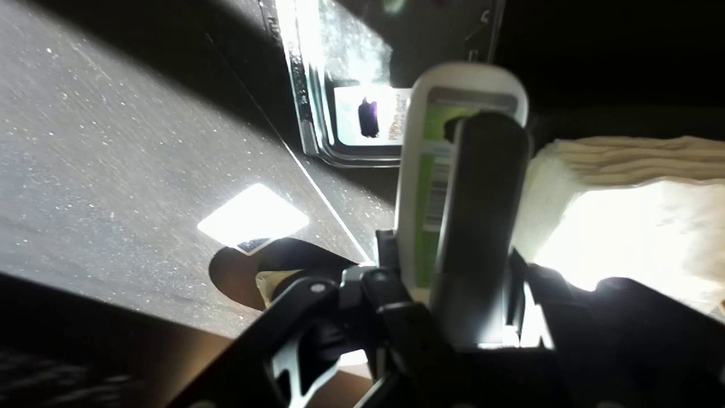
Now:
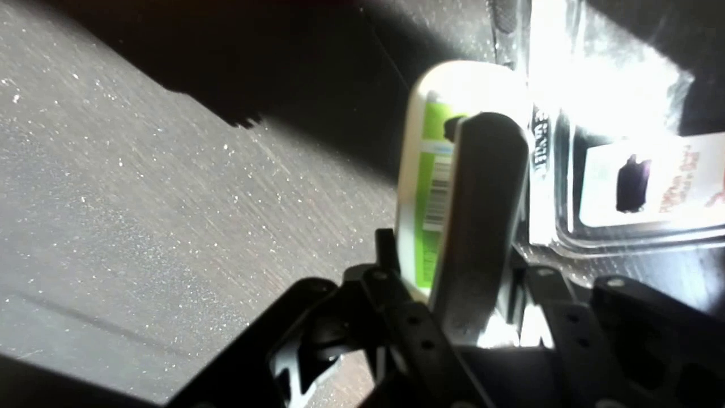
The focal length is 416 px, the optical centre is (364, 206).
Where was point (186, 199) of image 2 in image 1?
[18, 91]
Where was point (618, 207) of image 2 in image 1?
[362, 133]
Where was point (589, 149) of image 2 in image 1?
[335, 89]
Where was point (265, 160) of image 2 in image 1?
[88, 66]
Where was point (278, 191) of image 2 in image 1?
[103, 93]
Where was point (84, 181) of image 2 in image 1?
out of view
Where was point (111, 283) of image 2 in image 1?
out of view
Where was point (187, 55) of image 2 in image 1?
out of view
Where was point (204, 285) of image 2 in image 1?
[45, 168]
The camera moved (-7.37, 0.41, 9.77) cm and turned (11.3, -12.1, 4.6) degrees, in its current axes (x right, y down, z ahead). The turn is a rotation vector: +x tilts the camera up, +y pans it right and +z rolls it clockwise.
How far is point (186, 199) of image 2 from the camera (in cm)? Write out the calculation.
Match in image 1: (18, 91)
Lens distortion: small
Corrected for the turn = (18, 91) rotated by (-11.3, 12.1, -4.6) degrees = (149, 206)
Shift in x = 149 - 186 = -37 px
Pixels from centre = 149 - 364 = -215 px
Depth = (focal length * move right - pixels from centre * move ahead) / shift = (416 * (-7.37) - (-215) * 9.77) / (-37) = (-3065.92 - (-2100.55)) / (-37) = -965.37 / (-37) = 26.1 cm
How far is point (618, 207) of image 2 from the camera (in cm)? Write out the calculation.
Match in image 1: (362, 133)
Lens distortion: small
Corrected for the turn = (362, 133) rotated by (-11.3, 12.1, -4.6) degrees = (448, 212)
Shift in x = 448 - 618 = -170 px
Pixels from centre = 448 - 364 = 84 px
Depth = (focal length * move right - pixels from centre * move ahead) / shift = (416 * (-7.37) - 84 * 9.77) / (-170) = (-3065.92 - 820.68) / (-170) = -3886.6 / (-170) = 22.9 cm
